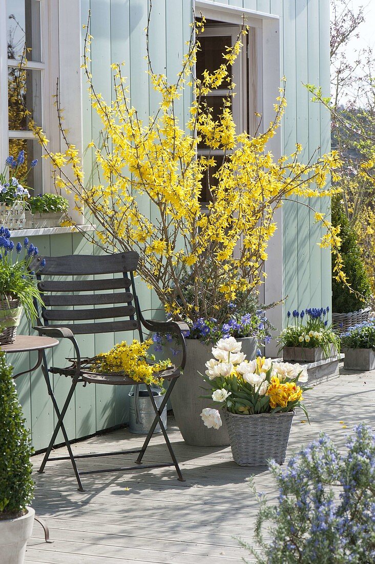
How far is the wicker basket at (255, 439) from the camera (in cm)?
657.2
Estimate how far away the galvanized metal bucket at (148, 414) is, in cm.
778.7
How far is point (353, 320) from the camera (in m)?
12.942
